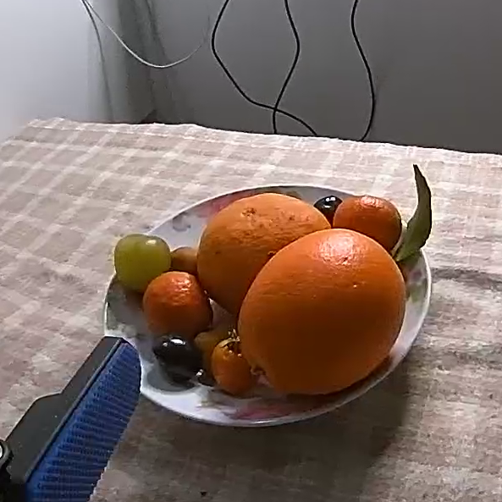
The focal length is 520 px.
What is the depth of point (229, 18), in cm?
69.3
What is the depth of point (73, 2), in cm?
62.6
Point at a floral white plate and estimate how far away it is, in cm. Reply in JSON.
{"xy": [198, 401], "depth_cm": 21.9}
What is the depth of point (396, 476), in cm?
20.5
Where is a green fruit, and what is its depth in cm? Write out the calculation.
Pixel: (142, 256)
Edge pixels: (142, 234), (142, 291)
Size in the image = 291 - 234 = 57 px
Actual size ~ 3.1 cm
Depth = focal length * actual size / size in the image = 520 * 3.1 / 57 = 28.3 cm
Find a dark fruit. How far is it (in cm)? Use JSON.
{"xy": [175, 351], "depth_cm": 23.0}
